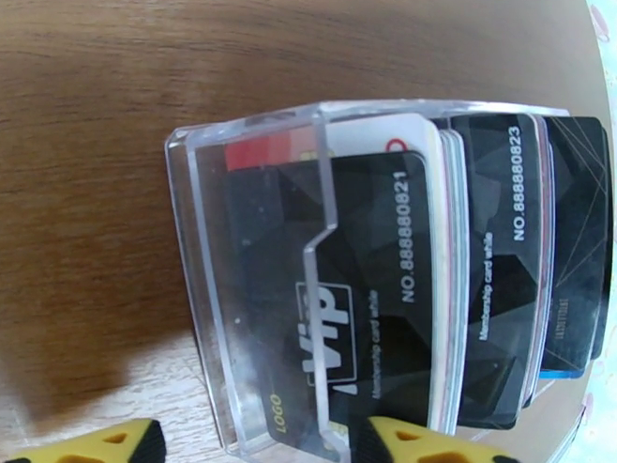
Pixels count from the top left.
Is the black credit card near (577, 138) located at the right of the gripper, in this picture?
Yes.
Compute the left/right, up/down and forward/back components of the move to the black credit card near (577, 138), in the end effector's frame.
Right 9.0 cm, up 7.1 cm, forward 3.2 cm.
